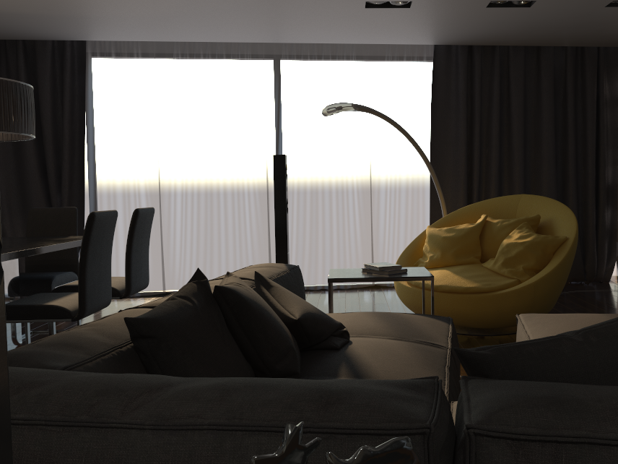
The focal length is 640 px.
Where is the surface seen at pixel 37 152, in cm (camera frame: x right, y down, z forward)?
(-264, -78, 651)

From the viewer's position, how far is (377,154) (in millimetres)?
6791

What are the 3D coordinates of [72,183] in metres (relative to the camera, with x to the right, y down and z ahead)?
(-2.33, -0.48, 6.56)

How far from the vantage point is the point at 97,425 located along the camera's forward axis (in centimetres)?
111

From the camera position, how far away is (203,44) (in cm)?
666

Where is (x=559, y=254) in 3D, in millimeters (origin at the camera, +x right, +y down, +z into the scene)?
(1742, 154, 4286)

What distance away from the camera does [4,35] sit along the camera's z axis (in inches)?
235

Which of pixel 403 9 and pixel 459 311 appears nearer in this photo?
pixel 459 311

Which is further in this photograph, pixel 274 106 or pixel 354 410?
pixel 274 106

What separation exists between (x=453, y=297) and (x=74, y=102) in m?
4.27

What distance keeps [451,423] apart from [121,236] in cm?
604

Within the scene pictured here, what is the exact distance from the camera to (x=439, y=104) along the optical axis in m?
6.43

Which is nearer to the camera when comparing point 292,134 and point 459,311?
point 459,311

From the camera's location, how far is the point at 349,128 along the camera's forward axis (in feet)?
22.0

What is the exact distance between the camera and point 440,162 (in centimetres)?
646

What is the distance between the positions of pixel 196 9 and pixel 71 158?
2.27 metres

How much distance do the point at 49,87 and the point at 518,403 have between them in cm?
633

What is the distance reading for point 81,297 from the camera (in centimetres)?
344

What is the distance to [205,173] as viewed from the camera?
6.74 metres

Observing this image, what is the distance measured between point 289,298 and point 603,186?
16.9 feet

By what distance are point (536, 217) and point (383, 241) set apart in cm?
225

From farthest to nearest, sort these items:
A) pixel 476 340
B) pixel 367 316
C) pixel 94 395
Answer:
pixel 476 340
pixel 367 316
pixel 94 395

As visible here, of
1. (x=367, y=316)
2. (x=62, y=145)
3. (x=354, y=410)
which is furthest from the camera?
(x=62, y=145)
